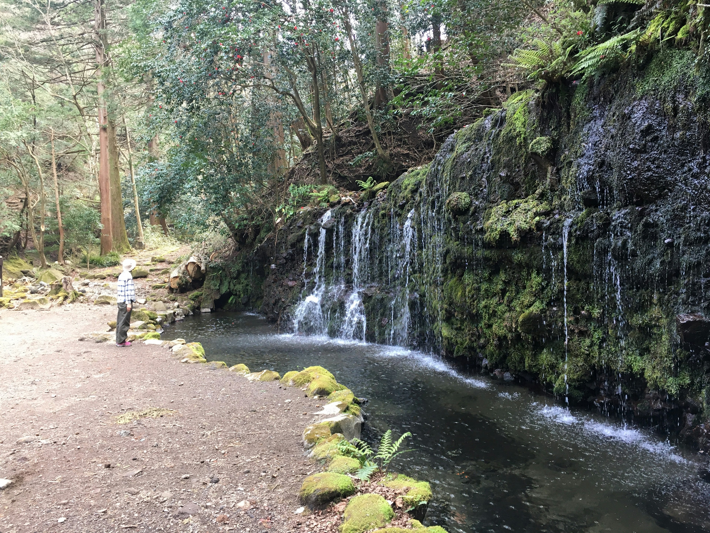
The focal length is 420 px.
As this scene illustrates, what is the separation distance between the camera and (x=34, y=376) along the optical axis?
21.9ft

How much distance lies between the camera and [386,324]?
11133mm

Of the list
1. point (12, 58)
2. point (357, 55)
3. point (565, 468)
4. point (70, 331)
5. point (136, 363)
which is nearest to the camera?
point (565, 468)

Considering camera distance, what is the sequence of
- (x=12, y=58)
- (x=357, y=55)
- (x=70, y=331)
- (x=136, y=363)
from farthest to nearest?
(x=12, y=58) > (x=357, y=55) > (x=70, y=331) > (x=136, y=363)

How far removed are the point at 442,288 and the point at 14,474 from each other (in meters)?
7.53

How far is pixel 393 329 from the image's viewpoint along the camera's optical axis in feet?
35.7

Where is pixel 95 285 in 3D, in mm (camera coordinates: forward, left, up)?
(17781, 10988, -796)

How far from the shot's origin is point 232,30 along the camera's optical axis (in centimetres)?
1066

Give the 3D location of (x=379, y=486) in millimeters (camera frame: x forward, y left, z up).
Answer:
(3584, -206, -1877)

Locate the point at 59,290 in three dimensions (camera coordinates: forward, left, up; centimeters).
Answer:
(1491, 1049, -84)

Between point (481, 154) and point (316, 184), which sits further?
point (316, 184)

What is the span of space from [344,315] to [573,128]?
758cm

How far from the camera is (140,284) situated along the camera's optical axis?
721 inches

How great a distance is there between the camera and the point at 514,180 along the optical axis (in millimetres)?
7734

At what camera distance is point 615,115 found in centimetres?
604

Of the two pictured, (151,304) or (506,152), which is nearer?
(506,152)

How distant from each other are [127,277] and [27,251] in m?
18.8

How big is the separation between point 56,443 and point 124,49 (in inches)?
691

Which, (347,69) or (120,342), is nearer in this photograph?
(120,342)

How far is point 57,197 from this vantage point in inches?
768

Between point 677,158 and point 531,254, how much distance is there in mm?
2418

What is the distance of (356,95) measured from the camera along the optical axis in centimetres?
1673

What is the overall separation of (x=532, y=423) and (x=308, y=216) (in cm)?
1011
